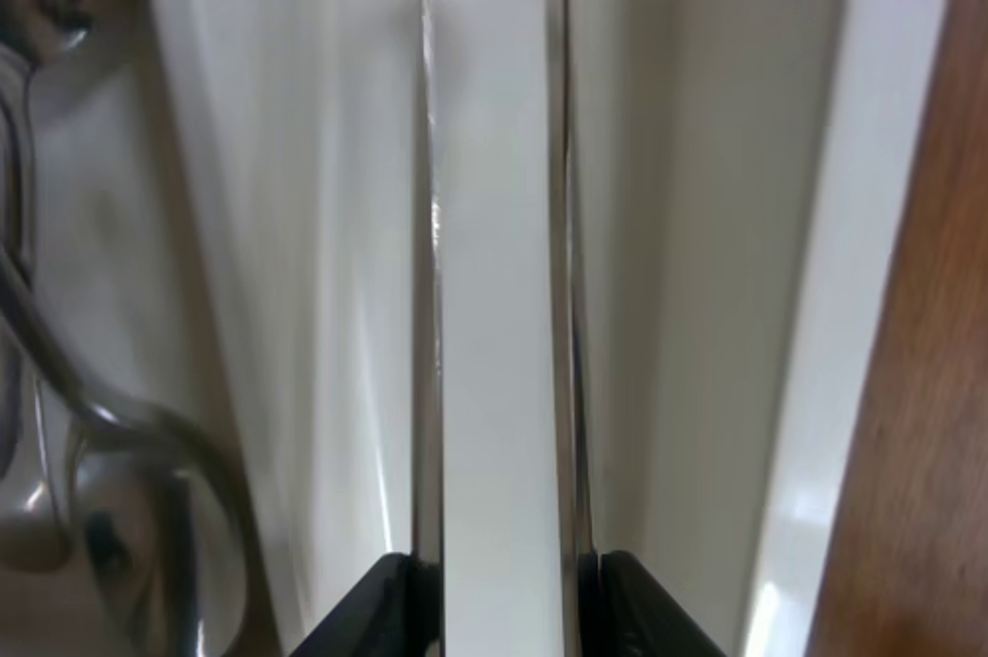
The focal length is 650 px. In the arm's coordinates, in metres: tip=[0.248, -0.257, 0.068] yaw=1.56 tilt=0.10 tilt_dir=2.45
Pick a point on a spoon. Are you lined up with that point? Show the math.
Spoon: at (151, 501)
Spot straight below the gripper: (491, 381)
Error right in the image ≈ -0.088 m
Error up in the image ≈ -0.031 m
Image right, in the arm's axes = (cos(yaw), sin(yaw)) = (cos(1.56), sin(1.56)) = (0.011, 1.000)
Image up, in the arm's axes = (-sin(yaw), cos(yaw)) = (-1.000, 0.011)
Move = error right · image right + error up · image up = -0.088 · (0.011, 1.000) + (-0.031) · (-1.000, 0.011) = (0.030, -0.088) m
New position = tip + move = (0.248, -0.257) + (0.030, -0.088) = (0.278, -0.345) m
Length of the move = √(0.030² + (-0.088)²) = 0.093 m
Lined up (within 0.02 m)? 0.093 ≥ 0.02, so no
